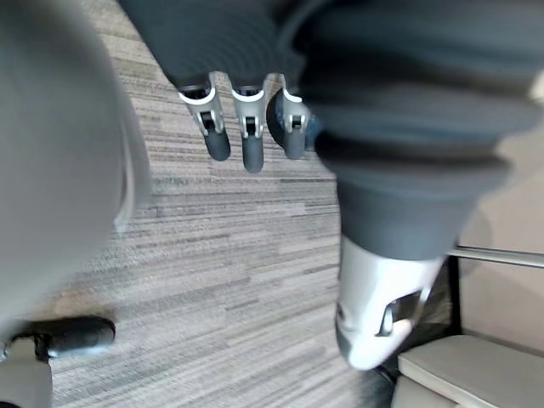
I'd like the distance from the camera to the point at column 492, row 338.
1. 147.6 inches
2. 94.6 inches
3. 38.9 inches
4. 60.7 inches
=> 3
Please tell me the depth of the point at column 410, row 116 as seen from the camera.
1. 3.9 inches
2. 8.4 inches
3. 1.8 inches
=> 3
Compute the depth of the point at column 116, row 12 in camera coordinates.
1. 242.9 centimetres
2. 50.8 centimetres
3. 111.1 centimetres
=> 2
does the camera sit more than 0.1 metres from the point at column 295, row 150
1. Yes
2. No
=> 1
